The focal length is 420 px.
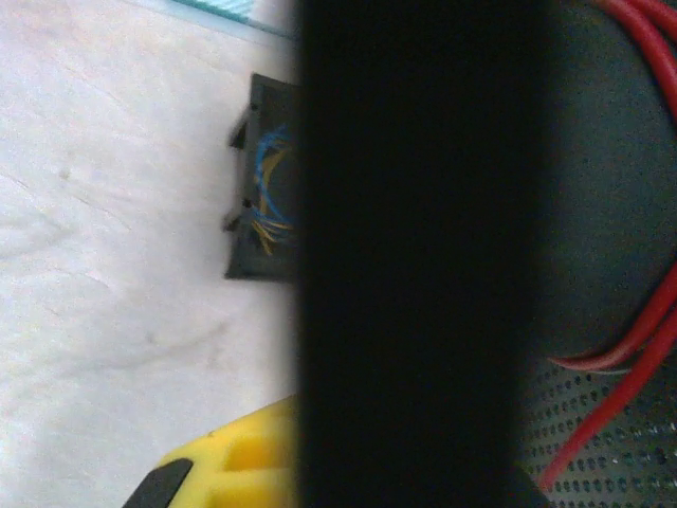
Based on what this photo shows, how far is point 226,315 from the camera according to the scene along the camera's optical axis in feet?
1.297

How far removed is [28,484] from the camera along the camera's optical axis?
30.3 centimetres

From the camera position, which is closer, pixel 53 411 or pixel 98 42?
pixel 53 411

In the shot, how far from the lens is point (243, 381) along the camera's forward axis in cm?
39.1

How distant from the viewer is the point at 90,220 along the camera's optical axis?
14.00 inches

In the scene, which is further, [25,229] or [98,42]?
[98,42]

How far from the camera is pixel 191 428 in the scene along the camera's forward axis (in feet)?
1.188

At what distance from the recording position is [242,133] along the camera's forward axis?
403 mm

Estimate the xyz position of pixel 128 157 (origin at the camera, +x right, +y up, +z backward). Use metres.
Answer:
(-0.188, 0.090, -0.380)

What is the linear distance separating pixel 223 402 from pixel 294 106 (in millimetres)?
286

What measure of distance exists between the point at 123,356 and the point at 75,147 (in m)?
0.186

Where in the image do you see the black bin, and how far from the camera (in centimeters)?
(242,254), 35.9 centimeters

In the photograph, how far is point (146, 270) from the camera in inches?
14.53

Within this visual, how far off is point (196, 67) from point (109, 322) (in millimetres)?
268

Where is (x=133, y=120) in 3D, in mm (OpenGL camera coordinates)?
(-187, 127, -389)

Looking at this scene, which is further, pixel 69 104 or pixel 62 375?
pixel 69 104

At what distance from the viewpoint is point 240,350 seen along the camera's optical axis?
1.296 feet
